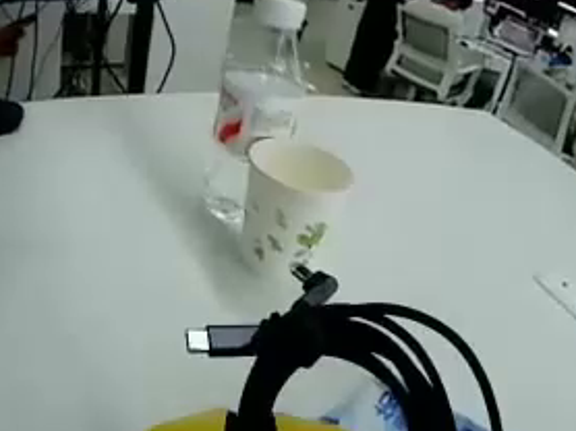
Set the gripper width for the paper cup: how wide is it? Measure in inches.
2.4
